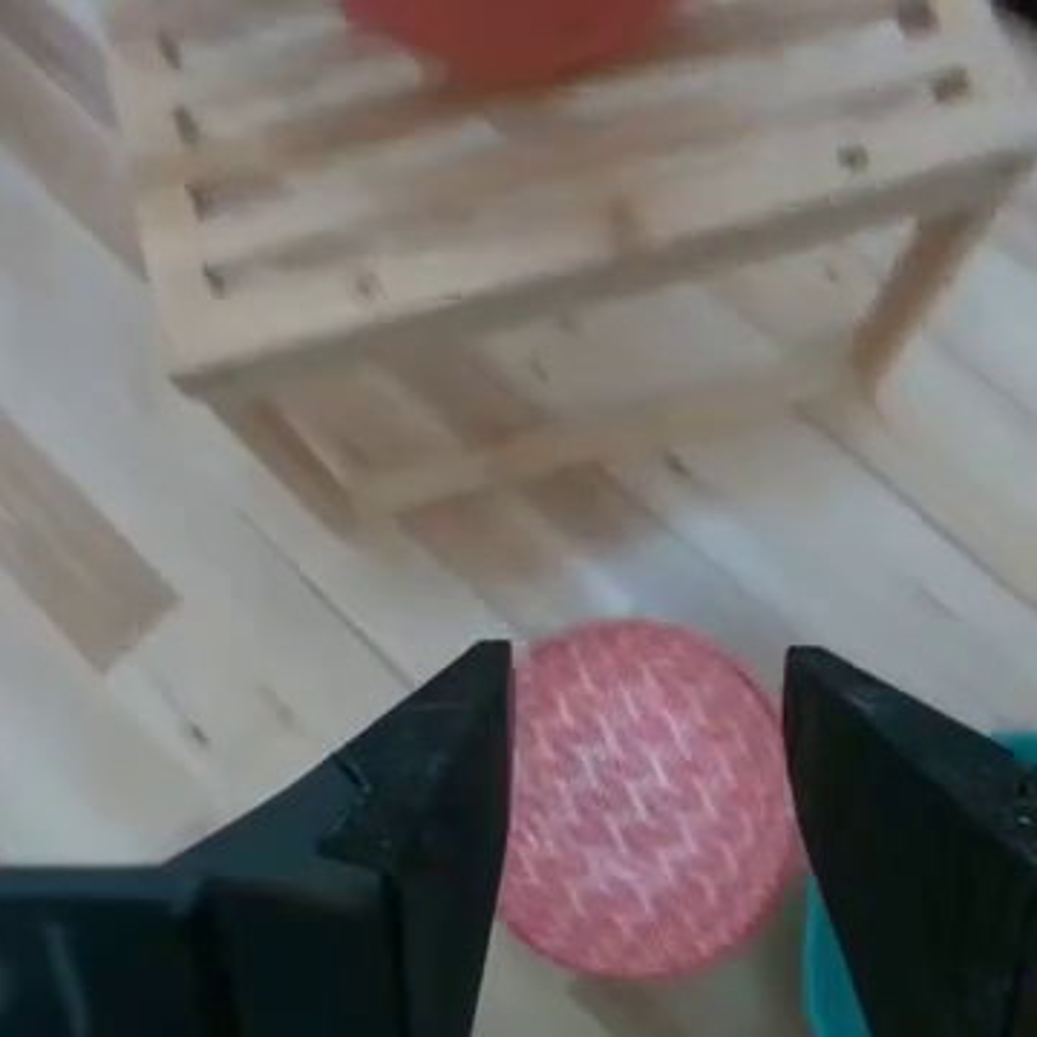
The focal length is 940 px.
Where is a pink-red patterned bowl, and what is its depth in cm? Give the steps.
Pixel: (643, 793)
Edges: (643, 977), (665, 626)
Size in pixels = √((665 − 643)² + (977 − 626)²) = 352 px
Real size ≈ 11.6 cm
Distance = focal length × real size / size in pixels = 940 × 11.6 / 352 = 31.0 cm
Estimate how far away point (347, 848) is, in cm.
6.2
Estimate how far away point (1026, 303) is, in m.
0.431
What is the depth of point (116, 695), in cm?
39.5
